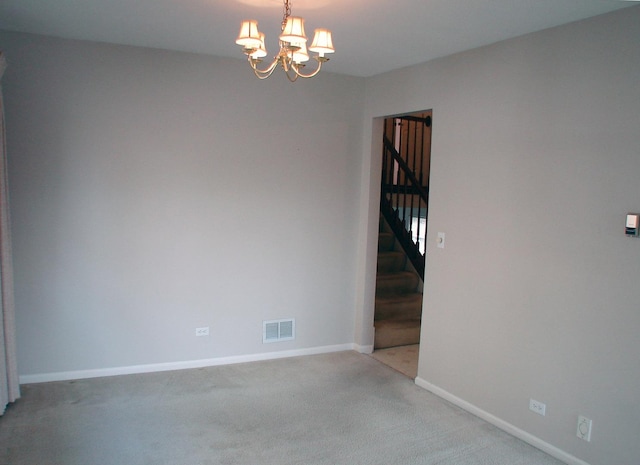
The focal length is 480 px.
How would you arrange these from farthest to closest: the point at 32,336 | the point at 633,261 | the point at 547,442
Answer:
the point at 32,336 → the point at 547,442 → the point at 633,261

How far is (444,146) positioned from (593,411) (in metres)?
2.10

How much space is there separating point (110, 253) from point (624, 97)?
3735 mm

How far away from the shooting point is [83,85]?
3.77m

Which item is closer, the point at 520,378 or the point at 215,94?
the point at 520,378

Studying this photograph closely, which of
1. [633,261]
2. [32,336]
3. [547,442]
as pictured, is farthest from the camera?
[32,336]

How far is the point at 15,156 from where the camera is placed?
3.63m

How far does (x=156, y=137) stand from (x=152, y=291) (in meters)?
1.30

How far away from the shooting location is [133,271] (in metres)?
4.02

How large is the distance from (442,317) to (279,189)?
1840 mm

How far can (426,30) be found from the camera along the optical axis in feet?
10.4

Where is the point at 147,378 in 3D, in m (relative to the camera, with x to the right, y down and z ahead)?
(-1.43, 1.21, 4.00)

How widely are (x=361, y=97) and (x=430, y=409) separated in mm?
2920

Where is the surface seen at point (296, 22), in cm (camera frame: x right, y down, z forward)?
(-11, -97, 222)

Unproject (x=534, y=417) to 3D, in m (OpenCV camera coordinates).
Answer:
(1.40, 1.21, 3.14)

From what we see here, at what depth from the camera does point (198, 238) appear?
13.8 feet

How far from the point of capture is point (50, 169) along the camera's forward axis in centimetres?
372

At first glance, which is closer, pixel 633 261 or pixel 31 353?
pixel 633 261

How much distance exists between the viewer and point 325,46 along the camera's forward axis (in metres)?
2.33

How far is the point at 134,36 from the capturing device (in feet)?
11.8

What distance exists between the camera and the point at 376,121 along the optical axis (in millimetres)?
4664

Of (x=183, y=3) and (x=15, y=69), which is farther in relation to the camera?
(x=15, y=69)

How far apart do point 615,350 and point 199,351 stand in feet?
10.5
